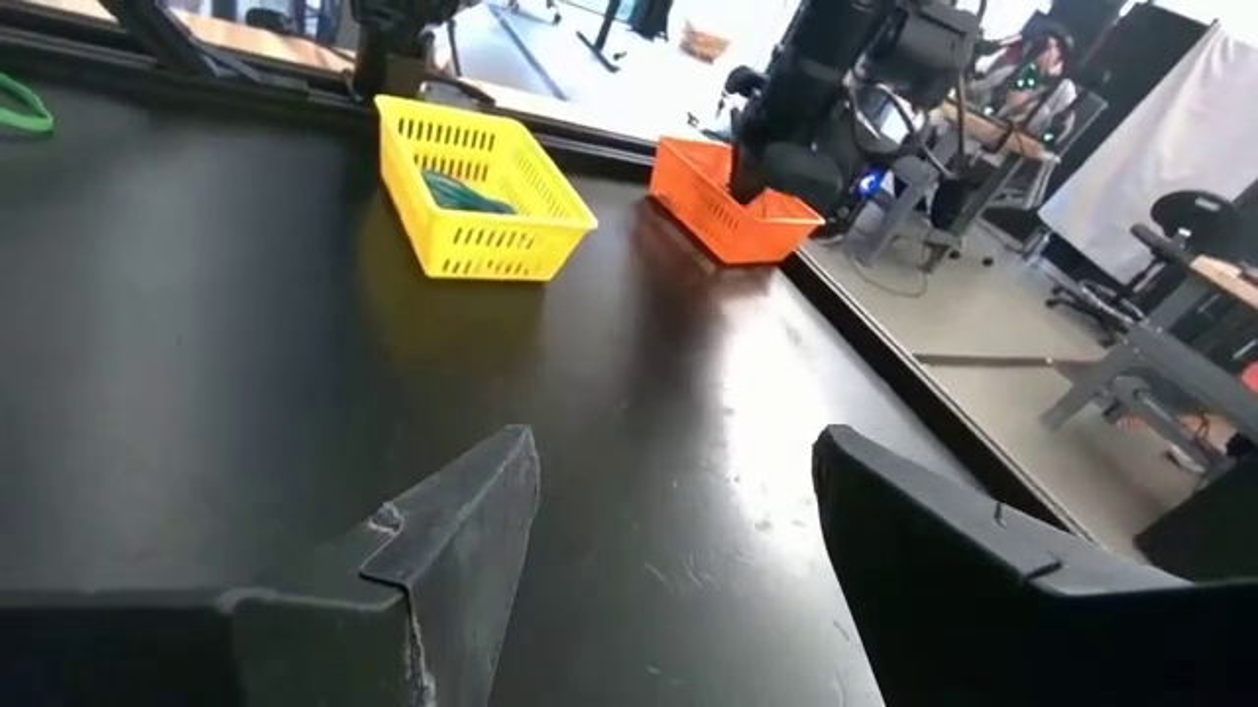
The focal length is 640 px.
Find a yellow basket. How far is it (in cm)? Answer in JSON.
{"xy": [474, 246], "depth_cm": 39.8}
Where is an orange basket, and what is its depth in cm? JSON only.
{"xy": [753, 234], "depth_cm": 58.3}
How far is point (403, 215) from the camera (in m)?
0.422
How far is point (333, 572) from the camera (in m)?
0.060
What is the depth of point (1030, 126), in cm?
366.4
